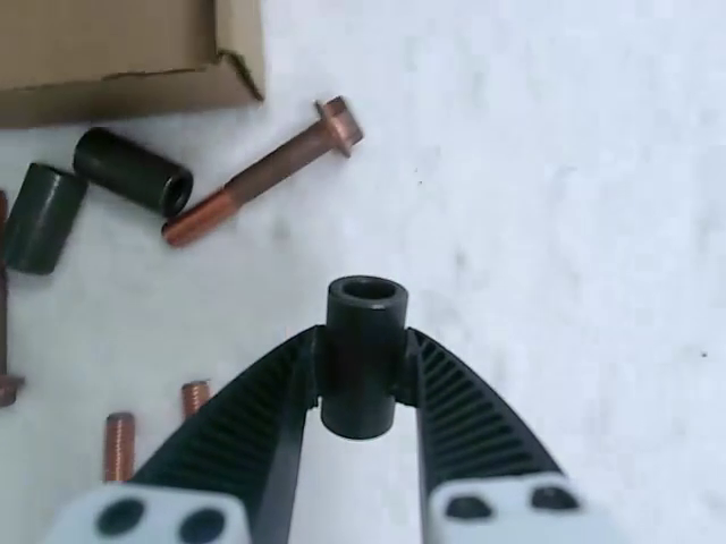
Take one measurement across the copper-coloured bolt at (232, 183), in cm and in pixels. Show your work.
Real size ≈ 7.1 cm
Edge pixels: (166, 220), (353, 117)
Size in the image = √((353 - 166)² + (220 - 117)²) = 213 px
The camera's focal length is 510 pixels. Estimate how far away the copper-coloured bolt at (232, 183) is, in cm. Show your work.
Depth = focal length × real size / size in the image = 510 × 7.1 / 213 = 17.0 cm
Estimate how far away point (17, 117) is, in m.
0.168
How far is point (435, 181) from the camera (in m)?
0.173
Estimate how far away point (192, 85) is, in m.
0.154
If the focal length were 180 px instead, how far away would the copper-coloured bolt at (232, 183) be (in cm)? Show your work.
Depth = focal length × real size / size in the image = 180 × 7.1 / 213 = 6.0 cm
